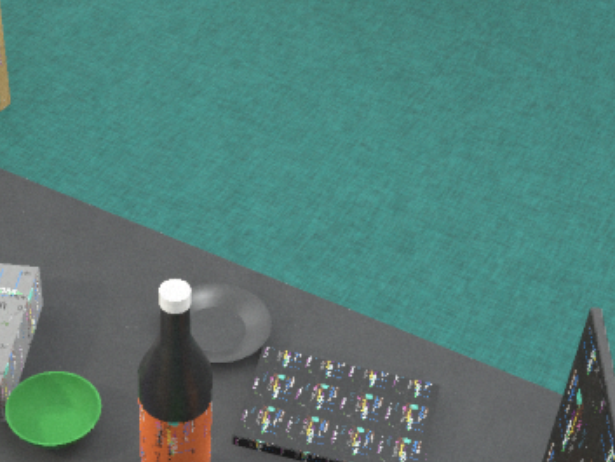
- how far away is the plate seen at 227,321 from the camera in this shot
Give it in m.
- Roughly 1.56 m from the viewpoint.
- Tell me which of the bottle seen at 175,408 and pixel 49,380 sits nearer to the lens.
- The bottle seen at 175,408 sits closer.
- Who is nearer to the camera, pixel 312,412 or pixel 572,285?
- Pixel 312,412 is in front.
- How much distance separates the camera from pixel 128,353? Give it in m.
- 1.52 m from the camera.
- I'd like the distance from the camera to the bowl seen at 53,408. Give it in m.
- 1.43 m.
